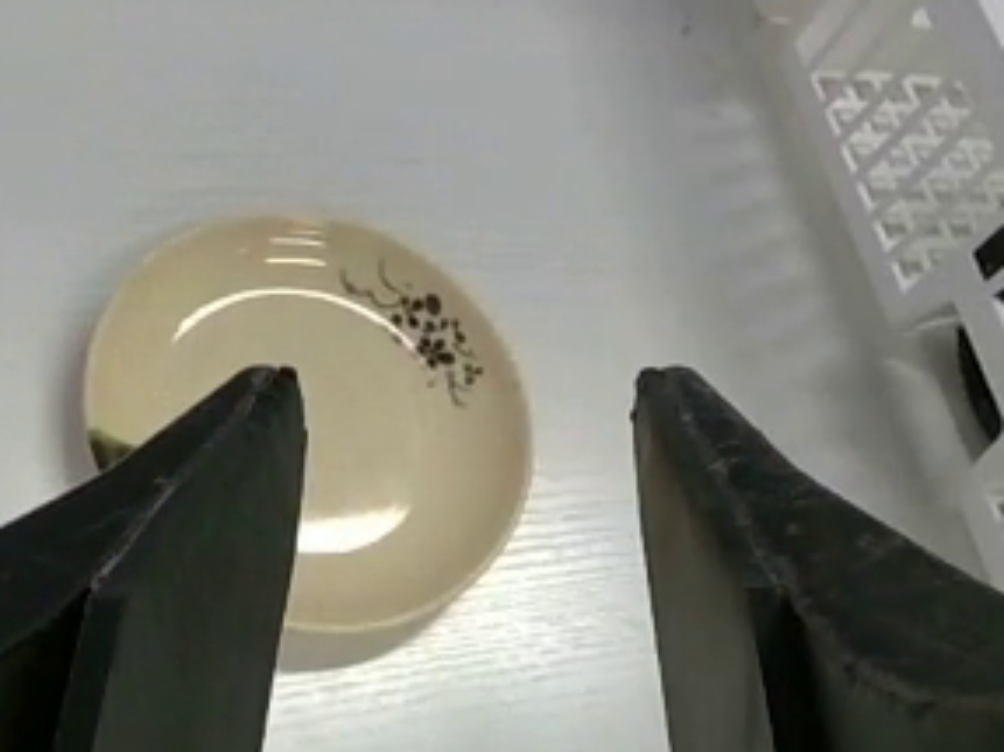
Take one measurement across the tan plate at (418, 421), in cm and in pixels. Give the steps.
Physical size ≈ 14.9 cm
Edge pixels: (160, 249), (487, 565)
Size in pixels = sqrt((487 - 160)^2 + (565 - 249)^2) = 455 px
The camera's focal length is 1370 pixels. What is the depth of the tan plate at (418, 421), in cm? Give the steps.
Distance from the camera = focal length * physical size / size in pixels = 1370 * 14.9 / 455 = 44.9 cm
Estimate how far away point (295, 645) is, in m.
0.411
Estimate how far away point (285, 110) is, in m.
0.522
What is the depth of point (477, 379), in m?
0.483
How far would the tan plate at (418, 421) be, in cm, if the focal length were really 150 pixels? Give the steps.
Distance from the camera = focal length * physical size / size in pixels = 150 * 14.9 / 455 = 4.9 cm
